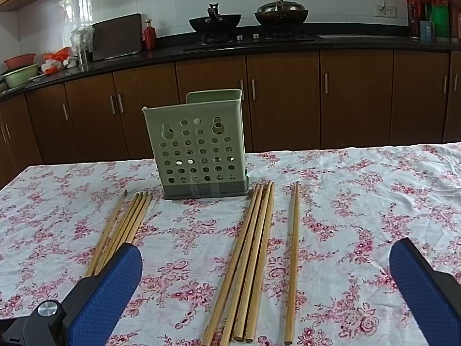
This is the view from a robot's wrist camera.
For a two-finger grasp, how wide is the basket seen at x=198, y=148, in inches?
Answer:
4.9
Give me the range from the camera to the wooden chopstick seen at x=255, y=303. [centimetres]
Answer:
24.3
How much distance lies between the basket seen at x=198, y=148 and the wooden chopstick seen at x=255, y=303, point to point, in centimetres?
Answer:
21.4
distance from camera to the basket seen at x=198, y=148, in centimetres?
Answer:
38.3
